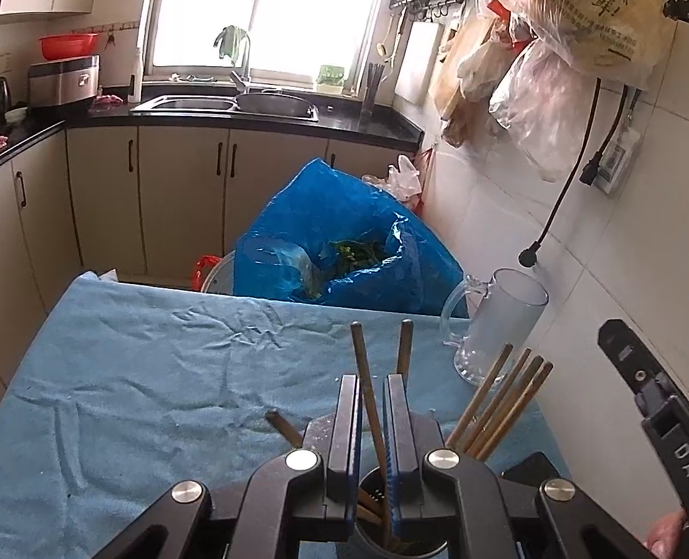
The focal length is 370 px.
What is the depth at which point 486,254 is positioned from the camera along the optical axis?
33.25 inches

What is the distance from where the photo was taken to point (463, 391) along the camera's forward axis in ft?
1.536

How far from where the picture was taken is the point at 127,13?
1275 mm

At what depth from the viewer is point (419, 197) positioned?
1.264 metres

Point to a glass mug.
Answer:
(497,326)

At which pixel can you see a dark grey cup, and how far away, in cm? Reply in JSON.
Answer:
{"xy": [376, 558], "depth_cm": 20.9}

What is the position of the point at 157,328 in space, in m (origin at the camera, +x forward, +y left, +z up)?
(0.450, 0.251, -0.063)

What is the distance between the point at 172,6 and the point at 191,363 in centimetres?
194.8

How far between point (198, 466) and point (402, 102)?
1650 mm

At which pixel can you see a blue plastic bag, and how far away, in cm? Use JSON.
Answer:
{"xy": [339, 247], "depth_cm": 82.8}

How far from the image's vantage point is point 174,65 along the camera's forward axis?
1.589m

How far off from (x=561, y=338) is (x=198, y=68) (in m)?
1.976

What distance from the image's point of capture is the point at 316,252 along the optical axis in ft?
2.614

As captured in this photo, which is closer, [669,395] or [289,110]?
[669,395]

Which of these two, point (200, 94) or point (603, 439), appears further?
point (200, 94)

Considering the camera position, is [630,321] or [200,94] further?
[200,94]

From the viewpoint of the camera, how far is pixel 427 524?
65 mm

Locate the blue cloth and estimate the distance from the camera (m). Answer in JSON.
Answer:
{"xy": [132, 380], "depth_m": 0.375}

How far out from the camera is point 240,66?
144.1 centimetres

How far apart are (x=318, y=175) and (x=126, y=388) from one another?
1.713ft

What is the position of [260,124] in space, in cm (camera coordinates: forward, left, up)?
(124.9, 30.9, 56.0)
